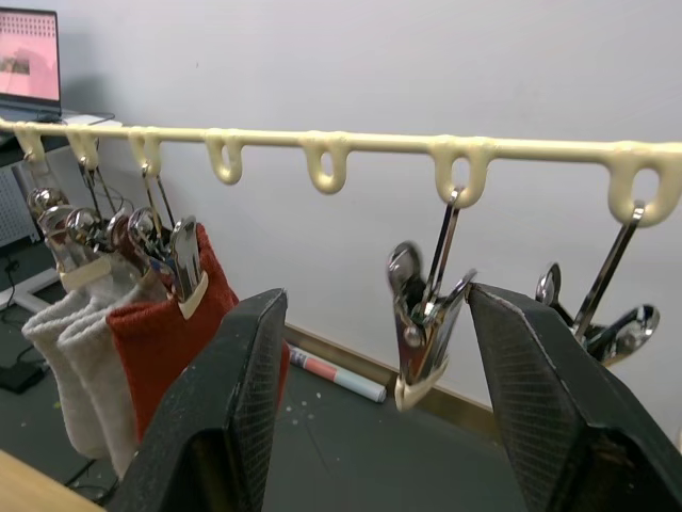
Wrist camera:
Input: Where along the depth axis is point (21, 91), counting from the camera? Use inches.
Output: 40.1 inches
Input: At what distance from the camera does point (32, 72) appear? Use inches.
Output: 39.6 inches
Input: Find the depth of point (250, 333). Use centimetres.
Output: 7.6 centimetres
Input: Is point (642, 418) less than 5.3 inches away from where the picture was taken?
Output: yes
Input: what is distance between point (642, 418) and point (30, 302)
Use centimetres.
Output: 154.2 centimetres
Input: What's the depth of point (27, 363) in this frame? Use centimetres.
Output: 106.0 centimetres
